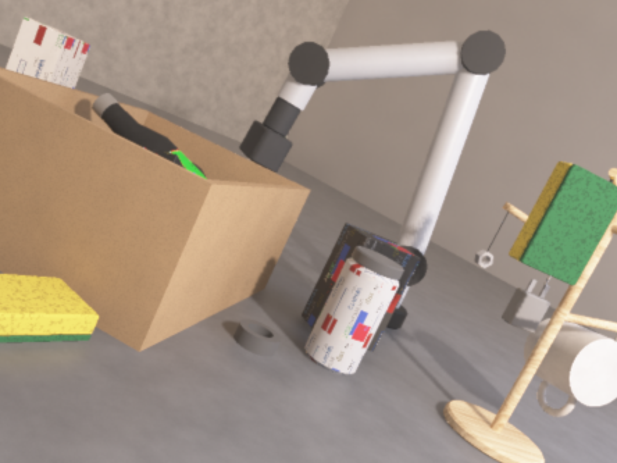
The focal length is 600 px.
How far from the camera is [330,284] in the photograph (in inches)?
33.53

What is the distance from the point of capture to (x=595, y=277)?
106.52 inches

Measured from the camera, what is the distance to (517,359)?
4.272 ft

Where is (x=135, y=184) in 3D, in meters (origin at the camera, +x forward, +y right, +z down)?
(0.541, -0.156, -0.043)

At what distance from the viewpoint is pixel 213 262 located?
63.2 cm

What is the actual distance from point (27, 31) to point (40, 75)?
0.204 feet

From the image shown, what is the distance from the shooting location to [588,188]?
59.9cm

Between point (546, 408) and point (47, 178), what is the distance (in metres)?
0.675

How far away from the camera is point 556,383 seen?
77.8cm

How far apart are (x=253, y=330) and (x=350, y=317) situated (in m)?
0.115

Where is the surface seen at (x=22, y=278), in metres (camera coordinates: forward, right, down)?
(0.523, -0.252, 0.042)

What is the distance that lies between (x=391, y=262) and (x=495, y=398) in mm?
354

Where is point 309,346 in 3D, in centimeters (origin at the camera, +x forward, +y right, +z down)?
(73.4, 0.1, 14.1)

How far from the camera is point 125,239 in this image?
54.6 centimetres

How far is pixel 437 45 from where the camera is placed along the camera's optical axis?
3.302ft

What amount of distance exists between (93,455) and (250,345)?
294 millimetres

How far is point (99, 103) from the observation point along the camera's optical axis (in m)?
0.740
